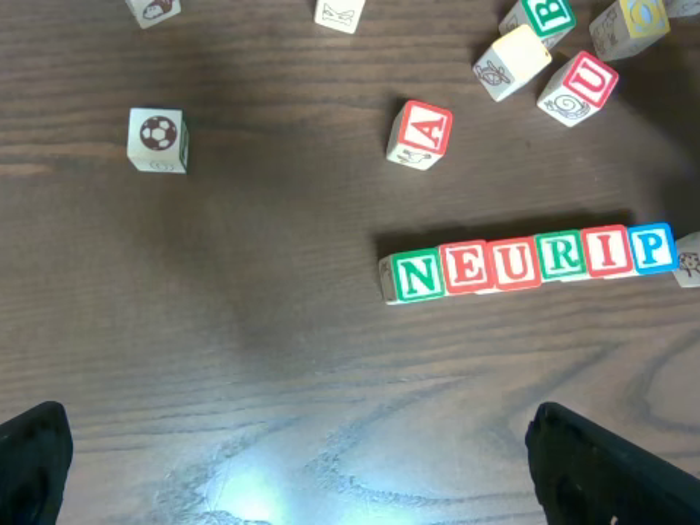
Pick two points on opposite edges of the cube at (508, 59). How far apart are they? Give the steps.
Physical size ≈ 3.2 cm
Opposite edges: (495, 41), (526, 82)
Size in the image = √((526 - 495)² + (82 - 41)²) = 51 px
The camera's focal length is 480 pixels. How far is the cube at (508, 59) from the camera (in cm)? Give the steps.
Depth = focal length · physical size / size in the image = 480 · 3.2 / 51 = 30.1 cm
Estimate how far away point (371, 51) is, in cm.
32.3
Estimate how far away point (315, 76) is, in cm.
31.8
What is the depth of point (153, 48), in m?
0.312
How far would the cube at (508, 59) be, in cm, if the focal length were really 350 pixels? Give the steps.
Depth = focal length · physical size / size in the image = 350 · 3.2 / 51 = 22.0 cm
